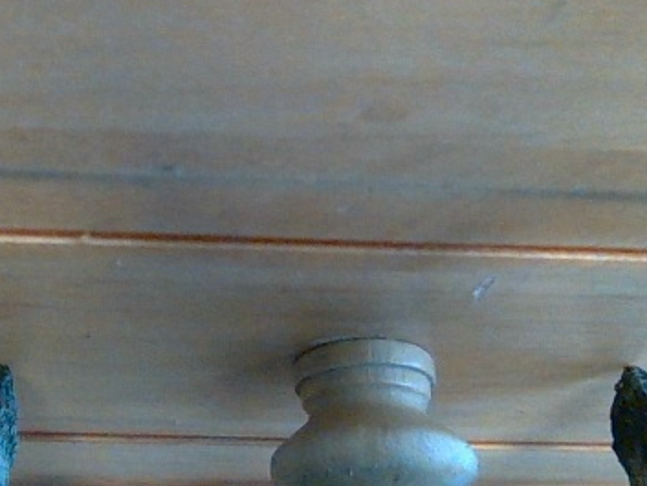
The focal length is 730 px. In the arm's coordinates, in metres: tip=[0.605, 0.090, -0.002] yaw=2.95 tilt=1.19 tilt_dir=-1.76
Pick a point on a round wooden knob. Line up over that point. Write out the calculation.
Round wooden knob: pixel (369, 463)
Spot straight below the gripper: (298, 383)
Gap right in the picture ~ 0.007 m
Gap up in the picture ~ -0.015 m
Picture right, in the arm's axes = (cos(yaw), sin(yaw)) = (cos(2.95), sin(2.95)) = (-0.982, 0.190)
Picture up, in the arm's axes = (-sin(yaw), cos(yaw)) = (-0.190, -0.982)
Move = gap right * picture right + gap up * picture up = 0.007 * (-0.982, 0.190) + (-0.015) * (-0.190, -0.982) = (-0.004, 0.016) m
Target = tip + move = (0.605, 0.090) + (-0.004, 0.016) = (0.601, 0.106) m
Length of the move = sqrt((-0.004)**2 + 0.016**2) = 0.016 m
Already lined up (within 0.02 m)? 0.016 < 0.02, so yes
